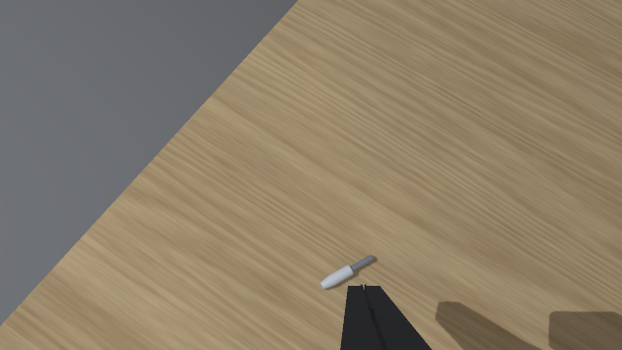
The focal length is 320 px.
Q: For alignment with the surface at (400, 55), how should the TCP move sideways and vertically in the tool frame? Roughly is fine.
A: 6 centimetres right, 14 centimetres up
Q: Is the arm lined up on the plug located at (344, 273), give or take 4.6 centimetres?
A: Yes
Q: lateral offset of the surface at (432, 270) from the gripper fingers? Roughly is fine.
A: 6 centimetres right
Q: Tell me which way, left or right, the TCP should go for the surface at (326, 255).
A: Left
